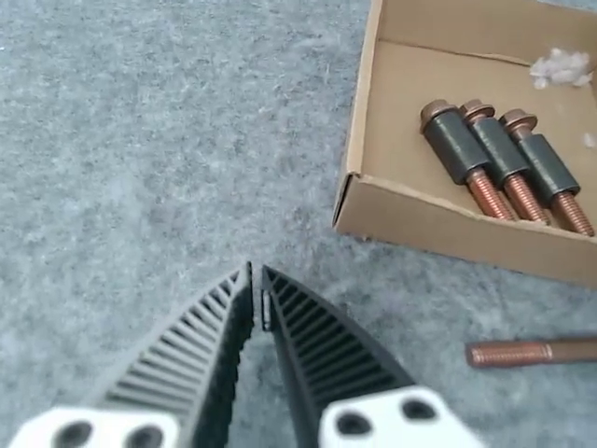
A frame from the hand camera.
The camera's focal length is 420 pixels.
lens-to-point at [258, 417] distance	0.150 m
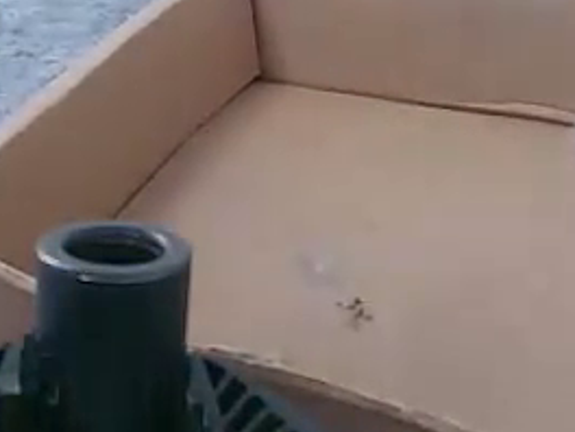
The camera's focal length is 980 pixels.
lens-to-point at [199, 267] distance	0.224 m
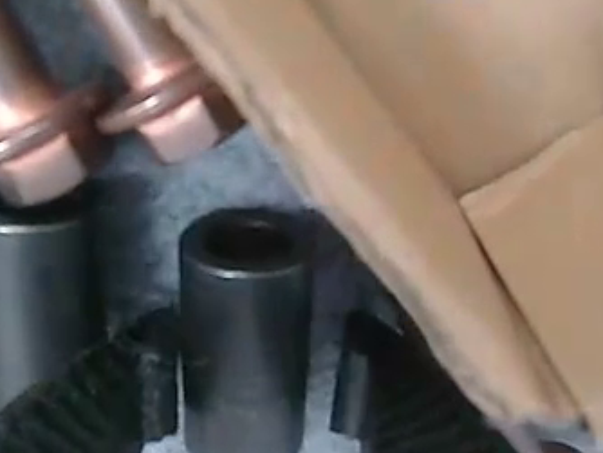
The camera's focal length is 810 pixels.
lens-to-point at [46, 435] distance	0.097 m
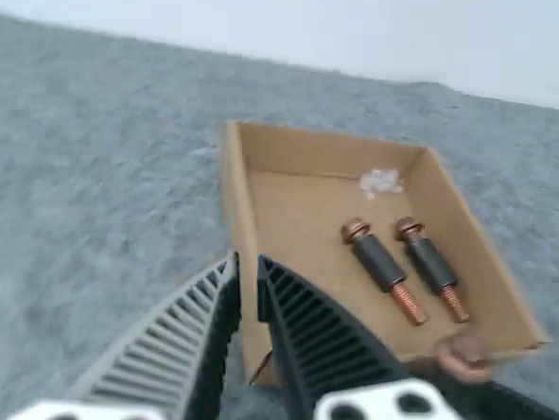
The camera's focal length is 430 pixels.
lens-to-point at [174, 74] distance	0.358 m
